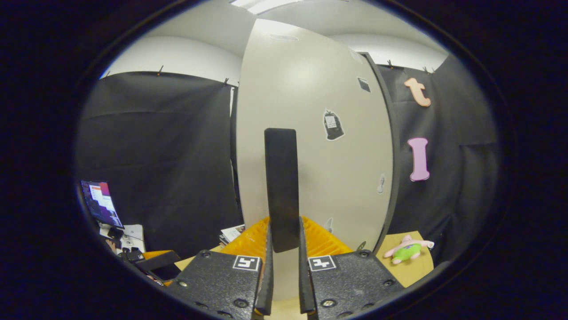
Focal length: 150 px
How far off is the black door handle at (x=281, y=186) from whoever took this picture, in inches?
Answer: 5.2
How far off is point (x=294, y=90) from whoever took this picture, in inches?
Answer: 6.6
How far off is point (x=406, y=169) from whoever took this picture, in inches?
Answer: 26.6
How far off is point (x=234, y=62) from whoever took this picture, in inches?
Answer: 55.7
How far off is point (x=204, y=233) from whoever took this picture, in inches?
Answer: 33.8
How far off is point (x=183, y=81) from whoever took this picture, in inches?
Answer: 29.9
